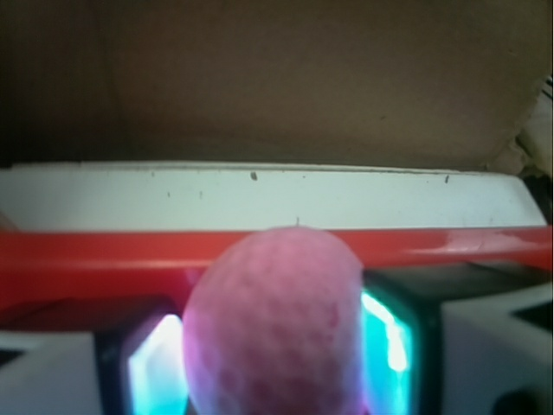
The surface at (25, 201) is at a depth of 3.7 inches.
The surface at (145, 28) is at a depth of 3.3 inches.
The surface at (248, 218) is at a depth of 3.9 inches.
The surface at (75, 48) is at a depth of 3.4 inches.
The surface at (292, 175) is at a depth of 4.4 inches.
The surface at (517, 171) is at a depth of 4.9 inches.
